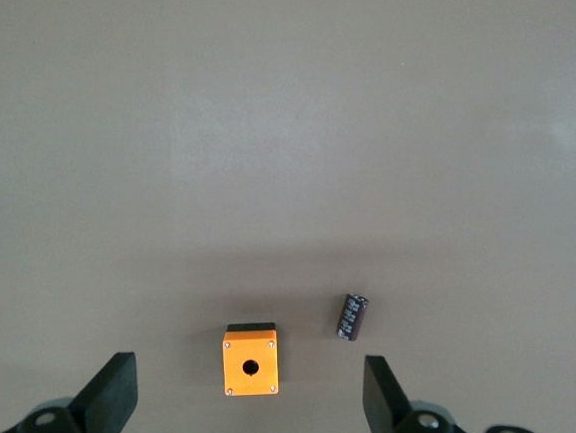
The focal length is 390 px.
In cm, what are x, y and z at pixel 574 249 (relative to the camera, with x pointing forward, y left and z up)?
(58.3, -42.7, -4.9)

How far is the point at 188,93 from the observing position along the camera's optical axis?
536 millimetres

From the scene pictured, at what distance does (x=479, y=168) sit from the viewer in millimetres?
566

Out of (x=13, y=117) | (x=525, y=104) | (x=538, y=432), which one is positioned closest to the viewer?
(x=13, y=117)

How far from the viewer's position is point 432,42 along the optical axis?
54.8cm

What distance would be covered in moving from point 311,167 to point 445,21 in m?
0.274

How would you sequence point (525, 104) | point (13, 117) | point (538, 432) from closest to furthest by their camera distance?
point (13, 117) → point (525, 104) → point (538, 432)

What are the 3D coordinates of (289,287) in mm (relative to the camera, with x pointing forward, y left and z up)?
(566, -2, -104)

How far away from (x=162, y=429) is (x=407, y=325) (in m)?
0.403

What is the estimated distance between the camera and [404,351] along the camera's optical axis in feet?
1.912

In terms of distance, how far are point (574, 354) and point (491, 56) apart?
46.4 cm

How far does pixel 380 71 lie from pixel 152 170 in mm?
349

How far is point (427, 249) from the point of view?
1.876ft

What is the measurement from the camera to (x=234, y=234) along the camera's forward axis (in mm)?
556

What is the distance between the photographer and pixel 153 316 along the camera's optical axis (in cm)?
55.9

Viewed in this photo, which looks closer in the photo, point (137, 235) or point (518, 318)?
point (137, 235)

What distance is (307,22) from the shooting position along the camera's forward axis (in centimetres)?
53.7

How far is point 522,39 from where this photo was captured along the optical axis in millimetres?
554

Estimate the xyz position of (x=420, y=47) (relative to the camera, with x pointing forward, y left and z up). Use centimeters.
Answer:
(54.7, -18.5, 23.6)

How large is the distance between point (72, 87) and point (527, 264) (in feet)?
2.300

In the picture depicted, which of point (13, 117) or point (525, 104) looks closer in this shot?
point (13, 117)

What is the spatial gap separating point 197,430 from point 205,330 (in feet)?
0.522

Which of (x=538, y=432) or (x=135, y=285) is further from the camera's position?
(x=538, y=432)
